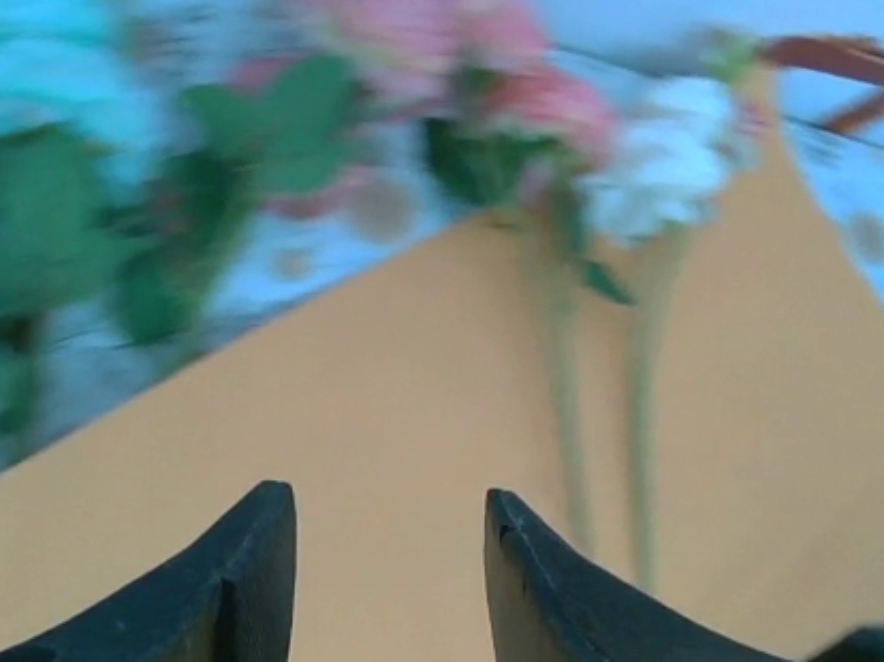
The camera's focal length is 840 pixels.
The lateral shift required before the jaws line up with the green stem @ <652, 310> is 15.2 cm to the right.
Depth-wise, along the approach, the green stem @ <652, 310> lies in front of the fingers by 26.8 cm.
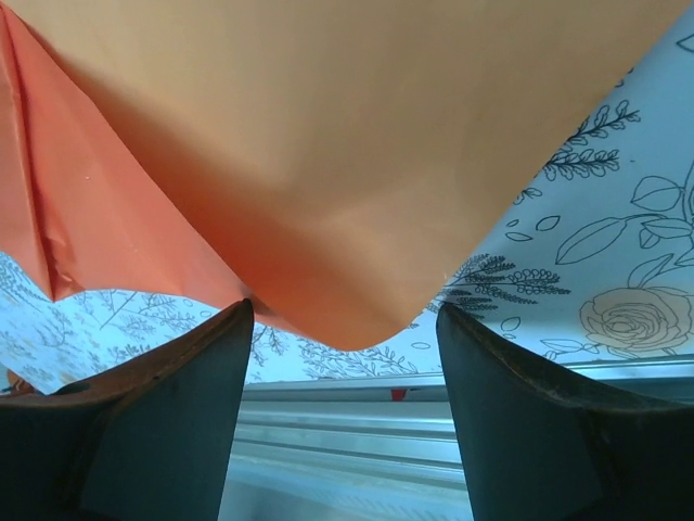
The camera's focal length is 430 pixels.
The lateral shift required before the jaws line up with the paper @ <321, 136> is 0.6 cm to the left.
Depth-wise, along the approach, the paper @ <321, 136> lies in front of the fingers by 2.3 cm.
